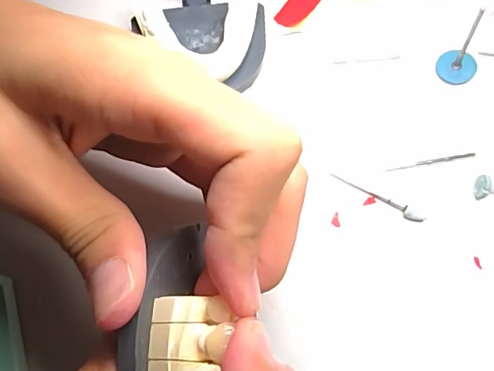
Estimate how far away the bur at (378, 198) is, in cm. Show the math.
Endpoints: (332, 172), (420, 223)
Actual size ≈ 4.6 cm
Size in pixels = sqrt((420 - 332)^2 + (223 - 172)^2) = 102 px
Focal length ≈ 440 px
Distance from the camera = focal length * actual size / size in pixels = 440 * 4.6 / 102 = 19.8 cm
